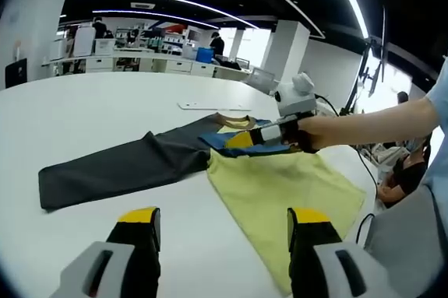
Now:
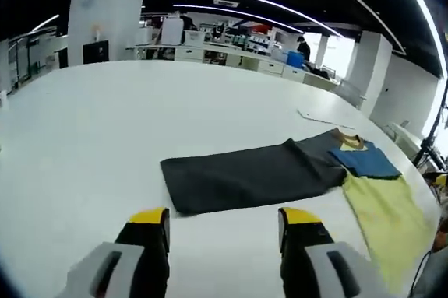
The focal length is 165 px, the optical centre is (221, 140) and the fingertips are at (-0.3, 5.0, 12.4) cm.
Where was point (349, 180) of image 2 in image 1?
[215, 162]
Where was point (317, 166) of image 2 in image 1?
[172, 154]
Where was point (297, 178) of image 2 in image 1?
[147, 169]
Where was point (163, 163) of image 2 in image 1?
[41, 171]
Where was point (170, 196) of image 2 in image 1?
[40, 198]
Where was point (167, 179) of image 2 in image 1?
[40, 184]
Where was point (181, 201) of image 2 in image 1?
[47, 200]
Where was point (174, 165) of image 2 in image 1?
[48, 172]
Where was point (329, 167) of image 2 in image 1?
[191, 153]
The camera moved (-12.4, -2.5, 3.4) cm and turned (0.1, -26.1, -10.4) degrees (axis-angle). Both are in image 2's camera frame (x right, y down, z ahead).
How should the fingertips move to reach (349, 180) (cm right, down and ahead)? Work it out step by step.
Match in image 1: (215, 162)
Lens distortion: too large to triangulate
Estimated depth ≈ 23.1 cm
Right of the camera ≈ 23.7 cm
Down from the camera ≈ 7.4 cm
Offset = (right, down, depth) − fingertips = (23.7, 7.4, 23.1) − (-0.3, 5.0, 12.4) = (24.0, 2.4, 10.7) cm
Between the fingers? no
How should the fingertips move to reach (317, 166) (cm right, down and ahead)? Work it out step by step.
Match in image 1: (172, 154)
Lens distortion: too large to triangulate
Estimated depth ≈ 25.3 cm
Right of the camera ≈ 16.9 cm
Down from the camera ≈ 4.6 cm
Offset = (right, down, depth) − fingertips = (16.9, 4.6, 25.3) − (-0.3, 5.0, 12.4) = (17.2, -0.4, 12.9) cm
Between the fingers? no
